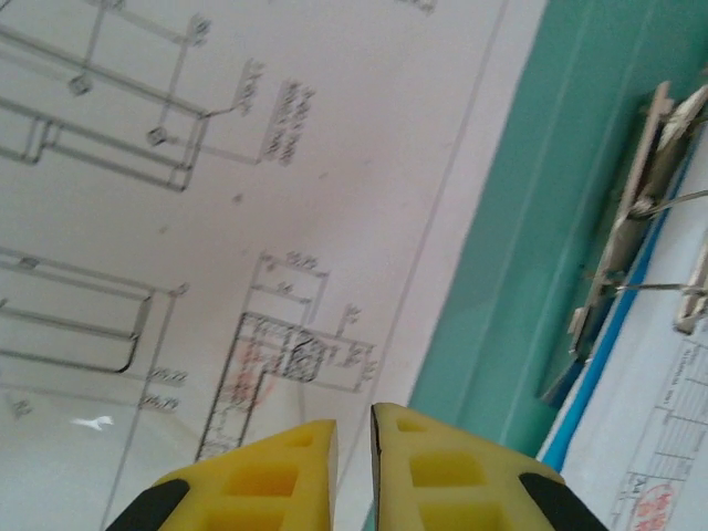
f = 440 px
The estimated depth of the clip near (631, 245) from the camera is 0.129 metres.
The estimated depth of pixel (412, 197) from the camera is 0.112 metres.
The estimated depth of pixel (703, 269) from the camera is 0.133 metres.
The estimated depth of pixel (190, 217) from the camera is 0.097 metres.
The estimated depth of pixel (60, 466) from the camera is 0.097 metres.
